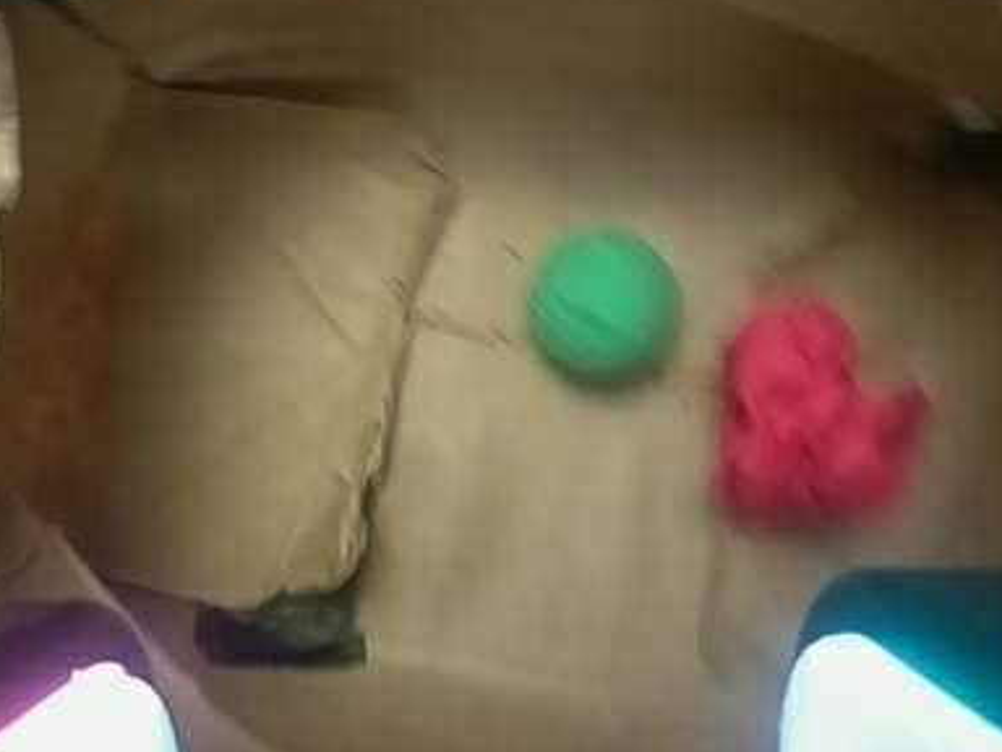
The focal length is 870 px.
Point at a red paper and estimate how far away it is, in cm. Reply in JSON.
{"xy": [812, 413], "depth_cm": 20.4}
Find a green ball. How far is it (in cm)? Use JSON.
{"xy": [604, 304], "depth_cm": 22.6}
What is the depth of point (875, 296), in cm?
25.0
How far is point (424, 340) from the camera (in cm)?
26.3
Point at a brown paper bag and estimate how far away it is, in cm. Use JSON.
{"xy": [176, 314], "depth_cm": 27.1}
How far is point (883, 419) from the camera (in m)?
0.194
